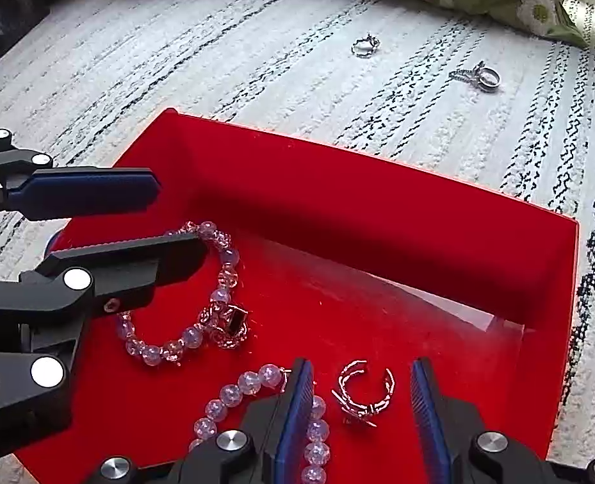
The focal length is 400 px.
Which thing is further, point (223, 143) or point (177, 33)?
point (177, 33)

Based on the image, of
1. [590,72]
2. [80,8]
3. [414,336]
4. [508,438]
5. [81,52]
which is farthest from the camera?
[80,8]

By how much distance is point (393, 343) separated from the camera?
0.165 metres

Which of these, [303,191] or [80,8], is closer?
[303,191]

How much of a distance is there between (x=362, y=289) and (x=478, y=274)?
5.5 cm

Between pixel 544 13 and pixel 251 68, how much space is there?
0.949 feet

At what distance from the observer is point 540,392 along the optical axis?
109 millimetres

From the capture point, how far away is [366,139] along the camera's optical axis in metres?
0.241

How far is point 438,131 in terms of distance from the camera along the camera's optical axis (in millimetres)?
236

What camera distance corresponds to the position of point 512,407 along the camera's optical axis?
0.438ft

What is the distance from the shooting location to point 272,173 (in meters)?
0.193

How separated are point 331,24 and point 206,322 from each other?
302 mm

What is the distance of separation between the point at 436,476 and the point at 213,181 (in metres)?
0.191

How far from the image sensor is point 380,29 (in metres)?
0.323

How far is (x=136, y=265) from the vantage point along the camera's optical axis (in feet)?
0.360

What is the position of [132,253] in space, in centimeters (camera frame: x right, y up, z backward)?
(-4.9, -0.3, -10.9)

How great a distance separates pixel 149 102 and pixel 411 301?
0.268 metres

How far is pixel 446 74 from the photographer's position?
273mm

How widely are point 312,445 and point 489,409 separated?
7.5cm

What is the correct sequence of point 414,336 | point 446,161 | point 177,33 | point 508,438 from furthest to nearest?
point 177,33 > point 446,161 > point 414,336 > point 508,438

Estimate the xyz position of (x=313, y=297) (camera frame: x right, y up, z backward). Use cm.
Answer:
(0.7, -2.6, -18.3)

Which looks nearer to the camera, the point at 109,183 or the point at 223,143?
the point at 109,183

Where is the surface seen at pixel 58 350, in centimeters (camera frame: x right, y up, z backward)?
(-5.6, -2.3, -7.6)
